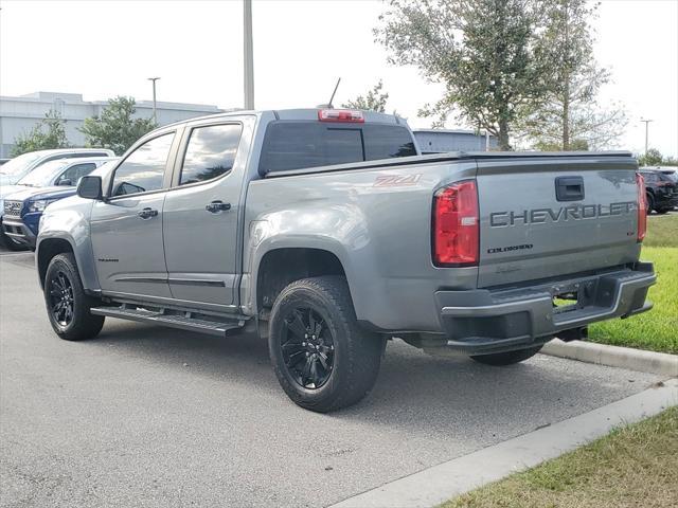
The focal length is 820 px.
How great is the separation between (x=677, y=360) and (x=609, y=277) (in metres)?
1.21

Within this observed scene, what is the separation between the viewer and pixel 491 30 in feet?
69.6

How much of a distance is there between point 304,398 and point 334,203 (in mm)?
1294

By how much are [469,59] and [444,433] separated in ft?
59.7

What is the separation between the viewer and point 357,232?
4.94 m

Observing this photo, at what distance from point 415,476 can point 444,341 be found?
90 centimetres

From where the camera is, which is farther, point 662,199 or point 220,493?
point 662,199

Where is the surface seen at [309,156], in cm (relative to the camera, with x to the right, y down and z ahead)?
(-22, -75, 632)

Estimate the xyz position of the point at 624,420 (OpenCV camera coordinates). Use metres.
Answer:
(1.73, 1.01, 4.98)

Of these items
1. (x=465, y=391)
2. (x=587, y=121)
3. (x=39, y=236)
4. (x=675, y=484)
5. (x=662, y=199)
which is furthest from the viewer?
(x=587, y=121)

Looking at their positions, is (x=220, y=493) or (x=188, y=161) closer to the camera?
(x=220, y=493)

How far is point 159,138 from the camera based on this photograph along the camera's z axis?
7.04 m

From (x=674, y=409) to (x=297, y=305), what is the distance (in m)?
2.43

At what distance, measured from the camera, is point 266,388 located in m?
6.03

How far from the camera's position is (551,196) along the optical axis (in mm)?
4895

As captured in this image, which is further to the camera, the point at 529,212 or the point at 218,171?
the point at 218,171

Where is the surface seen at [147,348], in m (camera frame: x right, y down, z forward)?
(-1.76, 0.87, 7.55)

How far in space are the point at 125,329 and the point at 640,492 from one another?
5.89 metres

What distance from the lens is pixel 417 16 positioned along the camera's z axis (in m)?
22.6

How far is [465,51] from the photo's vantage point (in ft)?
72.2

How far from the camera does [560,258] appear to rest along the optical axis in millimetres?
4996

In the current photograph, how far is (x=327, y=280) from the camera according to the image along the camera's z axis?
17.3ft

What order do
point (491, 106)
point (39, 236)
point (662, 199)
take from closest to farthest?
point (39, 236) → point (491, 106) → point (662, 199)
